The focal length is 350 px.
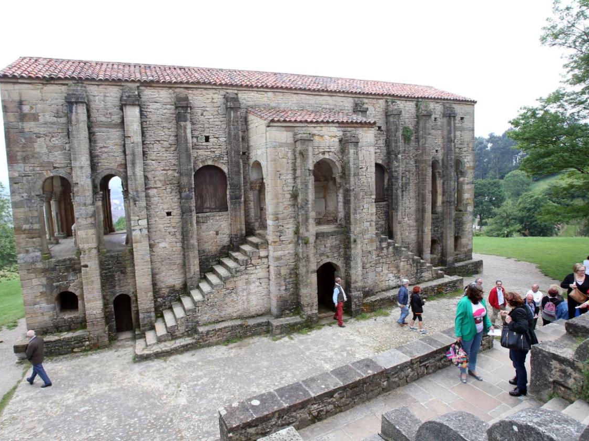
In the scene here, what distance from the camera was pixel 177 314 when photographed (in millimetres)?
12424

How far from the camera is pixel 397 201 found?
17539 millimetres

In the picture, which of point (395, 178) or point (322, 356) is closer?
point (322, 356)

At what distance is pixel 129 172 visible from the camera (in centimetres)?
1226

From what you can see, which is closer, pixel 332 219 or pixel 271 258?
pixel 271 258

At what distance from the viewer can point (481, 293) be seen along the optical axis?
22.7 ft

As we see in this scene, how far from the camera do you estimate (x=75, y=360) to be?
37.2 ft

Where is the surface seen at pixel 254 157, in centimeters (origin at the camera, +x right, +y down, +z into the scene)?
(-157, -248, 1386)

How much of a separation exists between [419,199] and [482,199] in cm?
4072

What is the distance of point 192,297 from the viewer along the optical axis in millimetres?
12659

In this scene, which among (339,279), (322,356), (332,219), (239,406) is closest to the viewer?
(239,406)

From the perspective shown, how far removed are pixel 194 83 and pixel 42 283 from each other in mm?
8722

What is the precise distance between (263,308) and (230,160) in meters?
5.86

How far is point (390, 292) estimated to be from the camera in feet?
48.1

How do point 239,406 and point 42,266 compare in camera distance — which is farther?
point 42,266

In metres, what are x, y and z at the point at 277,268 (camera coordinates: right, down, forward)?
(-0.59, 1.69, 12.62)

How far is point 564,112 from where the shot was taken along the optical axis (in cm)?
1595

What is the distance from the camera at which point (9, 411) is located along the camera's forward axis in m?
8.87

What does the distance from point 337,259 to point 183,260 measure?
5.89 m

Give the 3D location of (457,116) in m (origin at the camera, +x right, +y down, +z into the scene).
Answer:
(8.82, -5.61, 19.15)

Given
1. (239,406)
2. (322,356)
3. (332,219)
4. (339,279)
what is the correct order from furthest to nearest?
(332,219) > (339,279) > (322,356) > (239,406)

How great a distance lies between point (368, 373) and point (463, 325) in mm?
2094

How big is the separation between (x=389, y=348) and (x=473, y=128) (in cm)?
1437
